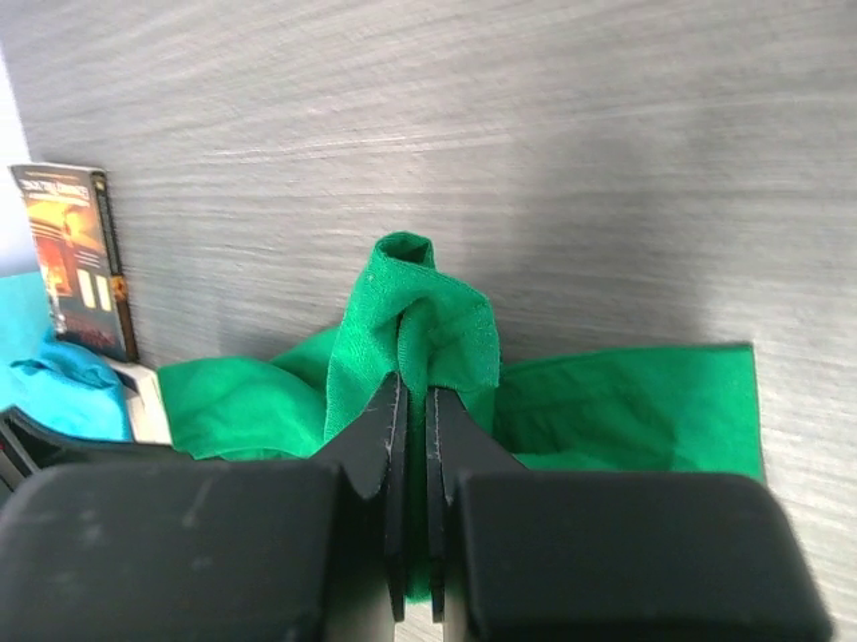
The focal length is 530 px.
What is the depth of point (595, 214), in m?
0.24
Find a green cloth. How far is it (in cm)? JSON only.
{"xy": [418, 301], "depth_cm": 13.1}
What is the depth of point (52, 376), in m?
0.53
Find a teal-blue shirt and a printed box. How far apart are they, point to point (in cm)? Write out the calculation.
Teal-blue shirt: pixel (54, 381), depth ~ 52.7 cm
Printed box: pixel (74, 256), depth ~ 53.5 cm
Offset in the image plane ~ 13.0 cm
Depth offset = 53.5 - 52.7 = 0.8 cm
Distance = sqrt(offset in the image plane**2 + depth offset**2) = sqrt(13.0**2 + 0.8**2) = 13.0 cm
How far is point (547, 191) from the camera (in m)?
0.25
